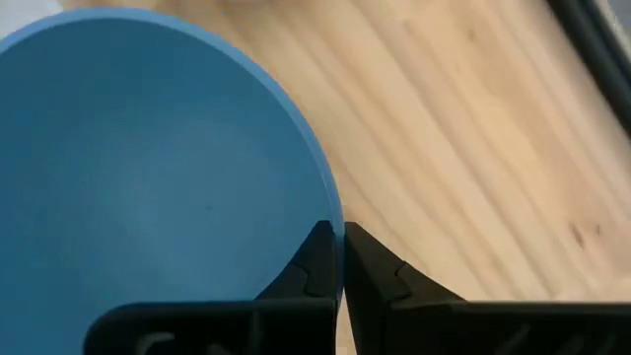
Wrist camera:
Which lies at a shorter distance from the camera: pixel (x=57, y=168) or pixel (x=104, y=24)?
pixel (x=104, y=24)
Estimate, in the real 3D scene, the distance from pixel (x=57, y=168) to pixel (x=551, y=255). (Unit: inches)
~15.8 in
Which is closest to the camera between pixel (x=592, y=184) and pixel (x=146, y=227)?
pixel (x=146, y=227)
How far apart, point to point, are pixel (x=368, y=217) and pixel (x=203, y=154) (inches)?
~8.0 in
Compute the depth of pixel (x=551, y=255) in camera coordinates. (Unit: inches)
~12.5 in
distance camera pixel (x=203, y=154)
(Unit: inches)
~5.4 in
